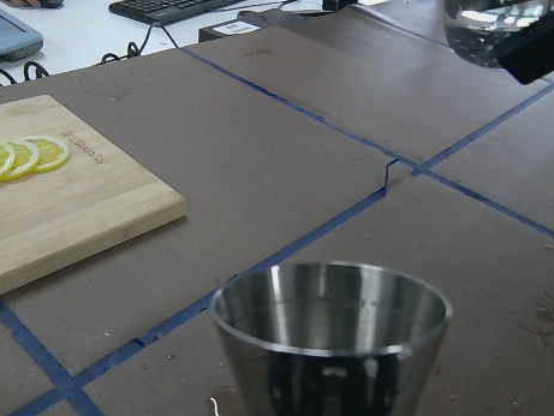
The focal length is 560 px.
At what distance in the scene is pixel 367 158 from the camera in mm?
584

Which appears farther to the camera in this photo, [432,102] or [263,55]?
[263,55]

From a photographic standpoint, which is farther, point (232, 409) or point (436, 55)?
point (436, 55)

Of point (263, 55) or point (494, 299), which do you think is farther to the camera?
point (263, 55)

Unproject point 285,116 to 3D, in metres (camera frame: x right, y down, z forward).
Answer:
(0.010, -0.106, 0.644)

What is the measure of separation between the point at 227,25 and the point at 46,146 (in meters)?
0.59

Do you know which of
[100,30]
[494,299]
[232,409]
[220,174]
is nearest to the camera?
[232,409]

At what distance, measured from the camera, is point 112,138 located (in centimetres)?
55.9

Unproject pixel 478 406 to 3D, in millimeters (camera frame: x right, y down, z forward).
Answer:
(122, 121, 341)

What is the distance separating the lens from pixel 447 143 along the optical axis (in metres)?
0.63

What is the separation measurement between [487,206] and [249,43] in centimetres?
45.3

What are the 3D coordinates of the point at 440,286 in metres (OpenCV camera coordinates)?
(0.125, 0.060, 0.428)

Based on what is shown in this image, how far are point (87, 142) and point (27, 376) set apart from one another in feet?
0.81

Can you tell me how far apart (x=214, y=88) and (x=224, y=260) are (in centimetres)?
32.2

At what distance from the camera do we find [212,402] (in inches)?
12.74

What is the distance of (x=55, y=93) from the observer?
628 mm

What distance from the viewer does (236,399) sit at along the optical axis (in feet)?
1.07

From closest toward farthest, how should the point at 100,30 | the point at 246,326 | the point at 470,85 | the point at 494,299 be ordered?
1. the point at 246,326
2. the point at 494,299
3. the point at 470,85
4. the point at 100,30

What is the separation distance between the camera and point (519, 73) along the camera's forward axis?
0.19 metres

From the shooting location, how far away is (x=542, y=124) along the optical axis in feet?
2.31

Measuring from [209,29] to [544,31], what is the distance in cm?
86.5

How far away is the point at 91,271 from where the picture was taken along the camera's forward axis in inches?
15.80

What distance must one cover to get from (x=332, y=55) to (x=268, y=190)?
39.2 centimetres
